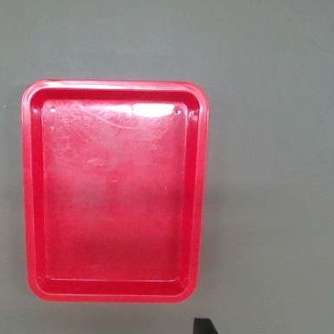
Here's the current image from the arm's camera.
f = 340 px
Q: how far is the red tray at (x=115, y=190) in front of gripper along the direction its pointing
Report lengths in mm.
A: 368 millimetres in the pointing direction.
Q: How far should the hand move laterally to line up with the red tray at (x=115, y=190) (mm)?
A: 9 millimetres right, roughly.
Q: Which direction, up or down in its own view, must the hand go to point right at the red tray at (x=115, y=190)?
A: Go up.
